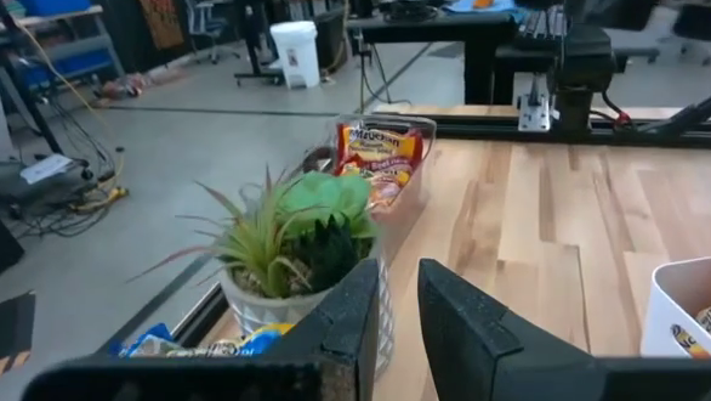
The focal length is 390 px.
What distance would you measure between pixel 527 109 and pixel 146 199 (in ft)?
8.235

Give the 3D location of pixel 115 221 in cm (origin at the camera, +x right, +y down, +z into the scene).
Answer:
(-145.9, 13.0, 240.3)

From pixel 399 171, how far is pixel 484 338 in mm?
480

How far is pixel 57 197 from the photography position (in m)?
2.694

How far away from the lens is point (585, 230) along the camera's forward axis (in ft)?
1.540

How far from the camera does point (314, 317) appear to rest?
0.232ft

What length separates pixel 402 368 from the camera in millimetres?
346

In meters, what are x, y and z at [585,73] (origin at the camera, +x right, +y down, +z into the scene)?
(0.352, -0.194, 0.594)

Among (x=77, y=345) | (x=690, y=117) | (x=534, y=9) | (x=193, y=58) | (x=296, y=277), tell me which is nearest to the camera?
(x=296, y=277)

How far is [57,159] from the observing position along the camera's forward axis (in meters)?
2.946

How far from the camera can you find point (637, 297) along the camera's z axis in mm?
375

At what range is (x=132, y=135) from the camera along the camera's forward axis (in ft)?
12.063

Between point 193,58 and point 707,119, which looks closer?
point 707,119

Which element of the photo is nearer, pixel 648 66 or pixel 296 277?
pixel 296 277

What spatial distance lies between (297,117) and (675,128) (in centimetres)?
319.0

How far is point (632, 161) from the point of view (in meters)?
0.588

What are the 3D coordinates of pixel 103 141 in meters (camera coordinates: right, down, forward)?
(-2.314, -0.540, 3.635)

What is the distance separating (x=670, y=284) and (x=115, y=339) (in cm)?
184.1

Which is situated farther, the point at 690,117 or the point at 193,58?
the point at 193,58

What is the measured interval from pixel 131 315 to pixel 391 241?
1646 mm

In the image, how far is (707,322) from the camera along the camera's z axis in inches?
10.66

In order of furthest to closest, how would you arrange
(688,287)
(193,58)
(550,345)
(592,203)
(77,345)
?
1. (193,58)
2. (77,345)
3. (592,203)
4. (688,287)
5. (550,345)

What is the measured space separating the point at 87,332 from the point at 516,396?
6.681 ft
